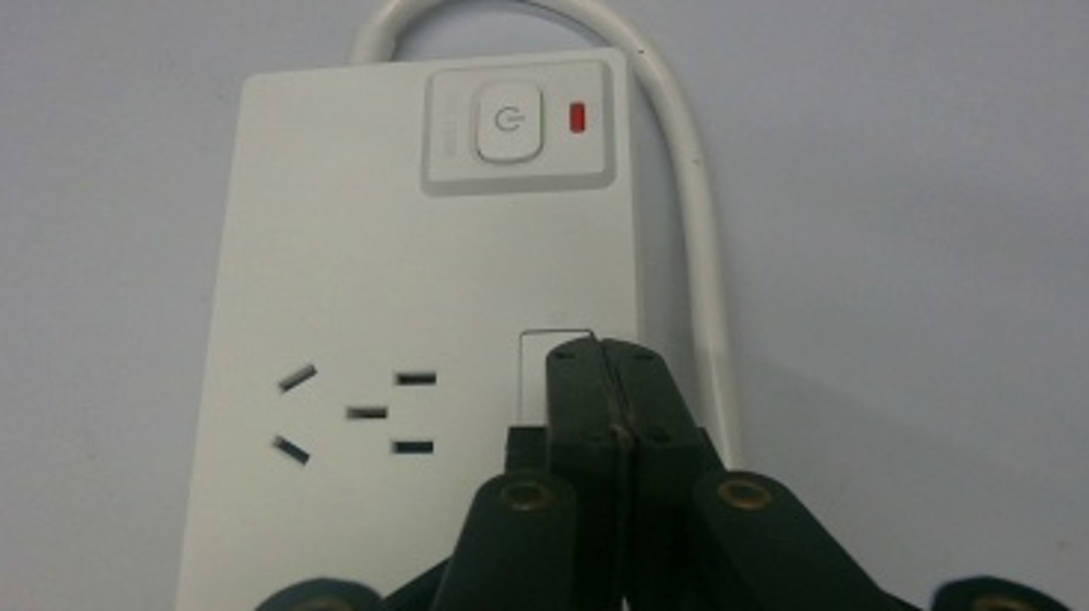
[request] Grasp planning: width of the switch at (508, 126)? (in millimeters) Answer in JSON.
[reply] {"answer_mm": 13}
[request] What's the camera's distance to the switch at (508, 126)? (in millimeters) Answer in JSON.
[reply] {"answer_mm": 127}
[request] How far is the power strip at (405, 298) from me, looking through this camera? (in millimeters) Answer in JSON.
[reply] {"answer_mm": 124}
